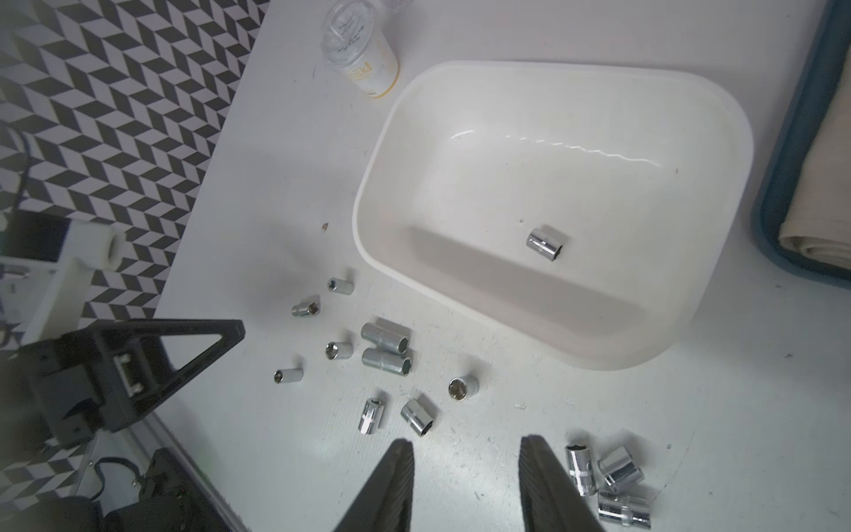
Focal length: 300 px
If the gripper must avoid moving toward the small socket near (x=341, y=287), should it shift left or right in the camera image?
Right
Scanning the photo from top to bottom, which of the short socket near (x=373, y=408) or the small socket near (x=341, y=287) would you reach last?
The short socket
